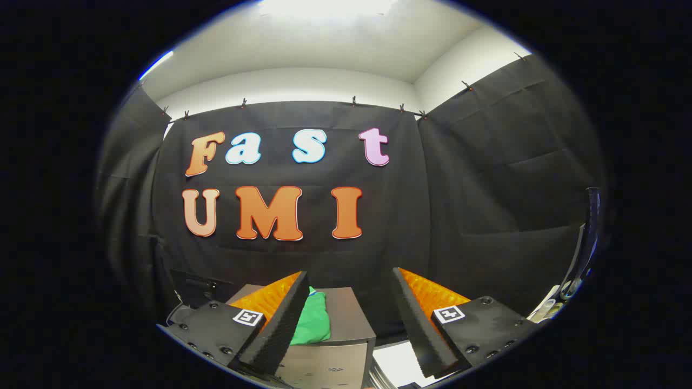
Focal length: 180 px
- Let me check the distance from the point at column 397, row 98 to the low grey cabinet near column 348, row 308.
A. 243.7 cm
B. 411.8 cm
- A. 243.7 cm
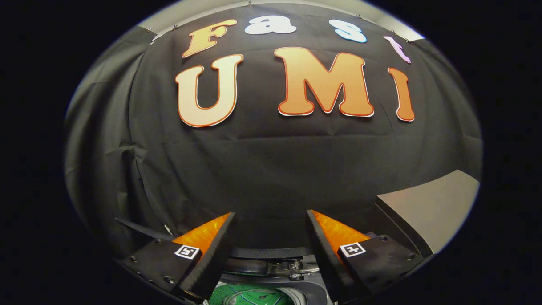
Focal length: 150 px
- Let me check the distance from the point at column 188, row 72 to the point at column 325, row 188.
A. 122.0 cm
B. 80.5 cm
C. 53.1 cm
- B. 80.5 cm
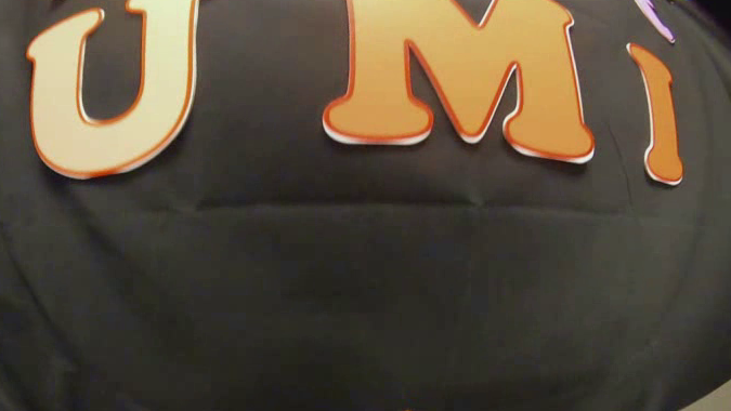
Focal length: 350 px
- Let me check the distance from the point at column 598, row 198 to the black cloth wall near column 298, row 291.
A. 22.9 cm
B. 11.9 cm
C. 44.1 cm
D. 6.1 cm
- C. 44.1 cm
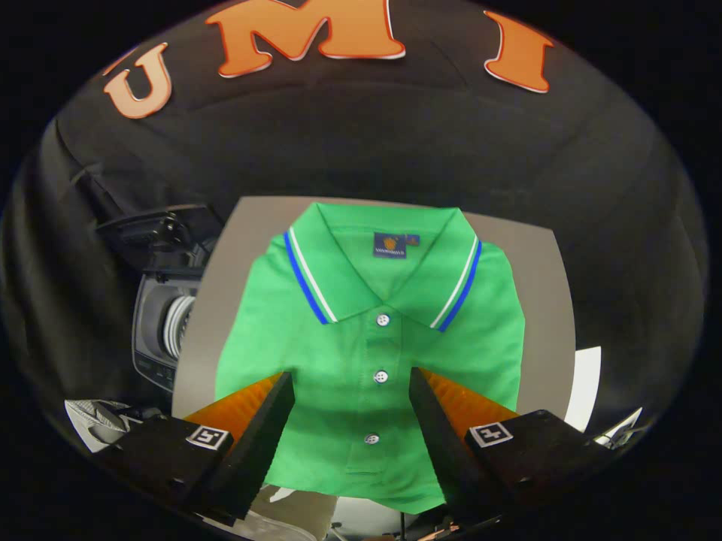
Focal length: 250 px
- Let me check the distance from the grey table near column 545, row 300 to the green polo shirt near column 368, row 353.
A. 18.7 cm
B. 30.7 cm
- A. 18.7 cm
